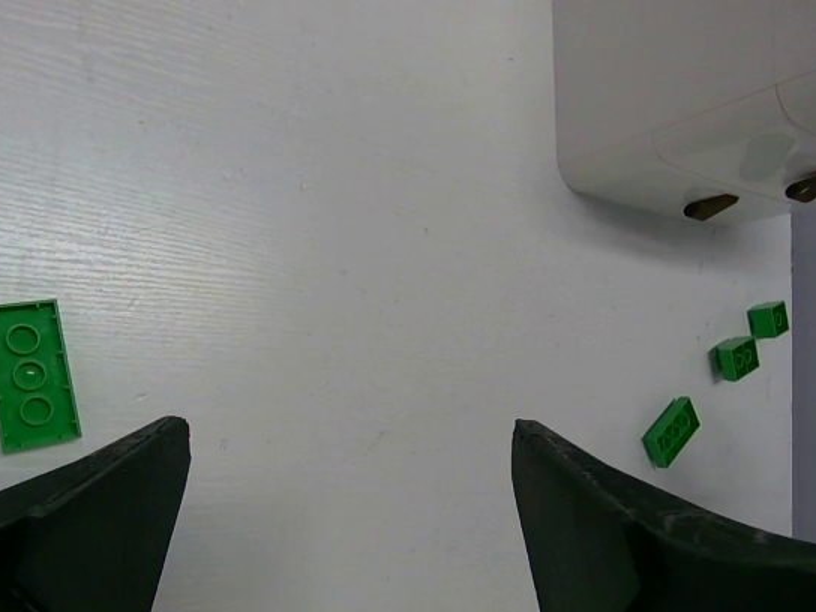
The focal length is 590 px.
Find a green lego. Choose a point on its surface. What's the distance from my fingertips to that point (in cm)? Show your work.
Where the fingertips would meet: pixel (347, 432), depth ≈ 14.9 cm
Green lego: pixel (21, 333), depth ≈ 25.9 cm
Forward = object depth - fingertip depth = 25.9 - 14.9 = 11.0 cm
Right of the fingertips ≈ -14.8 cm
Down from the fingertips ≈ -3.1 cm
Total distance = sqrt(forward^2 + right^2 + down^2) = sqrt(11.0^2 + (-14.8)^2 + (-3.1)^2) = 18.7 cm
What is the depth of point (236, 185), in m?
0.319
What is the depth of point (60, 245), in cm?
27.4
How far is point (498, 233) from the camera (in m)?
0.420
